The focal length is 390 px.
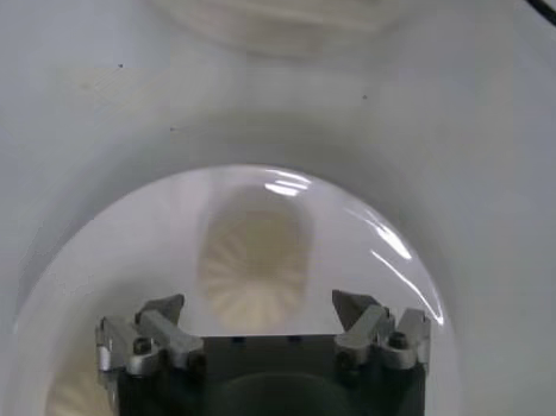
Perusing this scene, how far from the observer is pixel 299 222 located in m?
0.295

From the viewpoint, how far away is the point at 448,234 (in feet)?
1.094

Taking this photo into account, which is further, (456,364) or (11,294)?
(456,364)

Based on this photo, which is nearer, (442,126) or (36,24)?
(36,24)

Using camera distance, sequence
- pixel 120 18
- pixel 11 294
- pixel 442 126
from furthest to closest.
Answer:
pixel 442 126 > pixel 120 18 > pixel 11 294

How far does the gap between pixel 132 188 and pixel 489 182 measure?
29.3cm

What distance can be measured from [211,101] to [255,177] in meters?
0.074

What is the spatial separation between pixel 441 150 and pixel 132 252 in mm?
260

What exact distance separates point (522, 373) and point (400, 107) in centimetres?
24.5

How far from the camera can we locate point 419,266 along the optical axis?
0.300 m

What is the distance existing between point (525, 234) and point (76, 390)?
37.5 centimetres

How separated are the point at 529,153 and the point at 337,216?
0.189 m

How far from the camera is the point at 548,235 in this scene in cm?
35.1

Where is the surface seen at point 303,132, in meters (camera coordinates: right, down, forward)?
(0.019, -0.060, 0.315)

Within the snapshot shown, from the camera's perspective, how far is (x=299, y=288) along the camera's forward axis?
0.990 ft

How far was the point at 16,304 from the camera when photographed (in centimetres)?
26.5

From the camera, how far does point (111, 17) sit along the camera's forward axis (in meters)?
0.292

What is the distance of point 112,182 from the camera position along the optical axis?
0.932 ft

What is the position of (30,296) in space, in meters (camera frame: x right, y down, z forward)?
(-0.163, 0.058, 0.243)

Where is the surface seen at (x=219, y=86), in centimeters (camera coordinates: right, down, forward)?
(-4.6, -9.5, 30.5)

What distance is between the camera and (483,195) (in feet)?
1.123

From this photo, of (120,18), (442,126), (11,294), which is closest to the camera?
(11,294)
